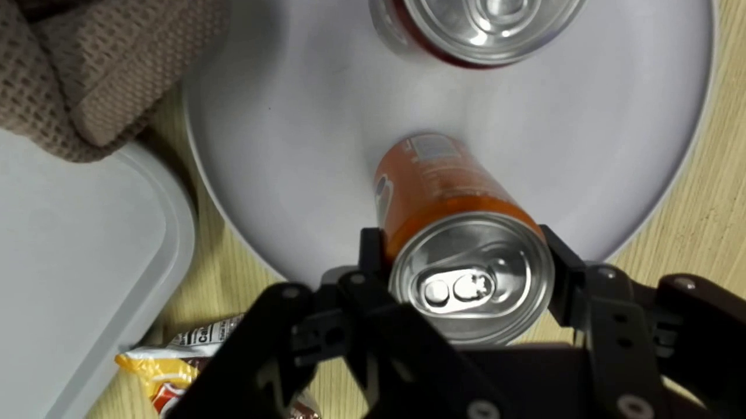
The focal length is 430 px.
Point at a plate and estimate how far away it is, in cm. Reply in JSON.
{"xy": [292, 192], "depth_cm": 23.4}
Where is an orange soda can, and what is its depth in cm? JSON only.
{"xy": [448, 180], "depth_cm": 15.6}
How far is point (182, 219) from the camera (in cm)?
22.2
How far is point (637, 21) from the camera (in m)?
0.21
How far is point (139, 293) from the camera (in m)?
0.24
